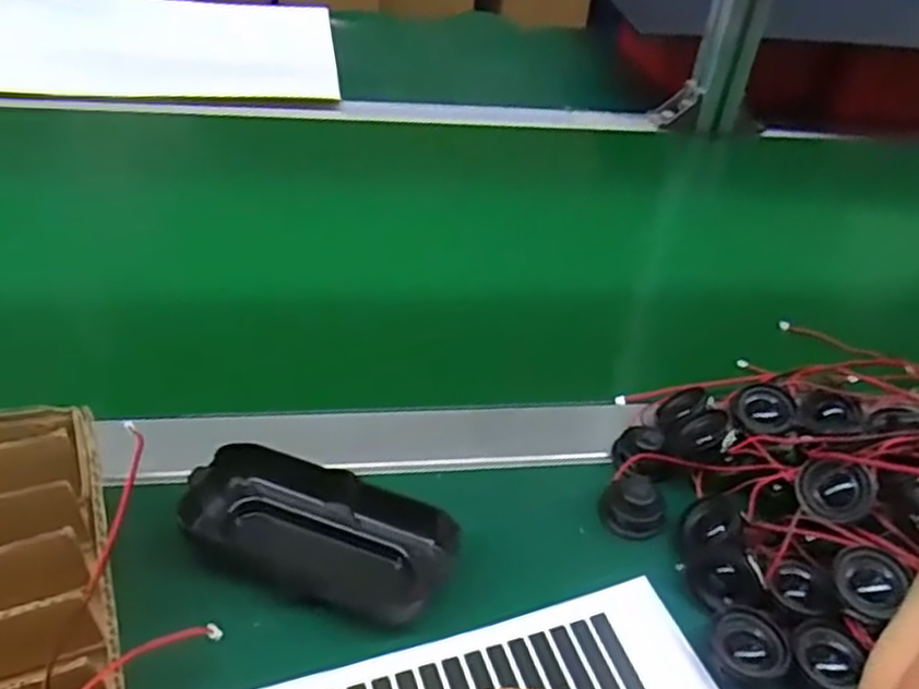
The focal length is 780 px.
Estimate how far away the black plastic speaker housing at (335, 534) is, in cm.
32.6
